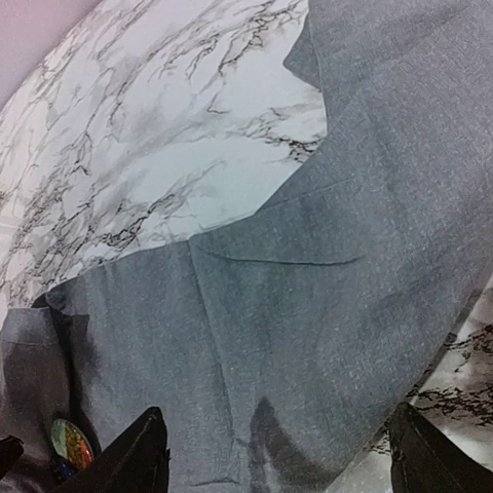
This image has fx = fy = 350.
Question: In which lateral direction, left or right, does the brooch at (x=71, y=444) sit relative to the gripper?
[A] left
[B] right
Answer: [A]

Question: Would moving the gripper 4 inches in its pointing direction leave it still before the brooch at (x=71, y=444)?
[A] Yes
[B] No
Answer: [B]

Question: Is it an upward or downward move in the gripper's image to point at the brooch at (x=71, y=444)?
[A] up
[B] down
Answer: [B]

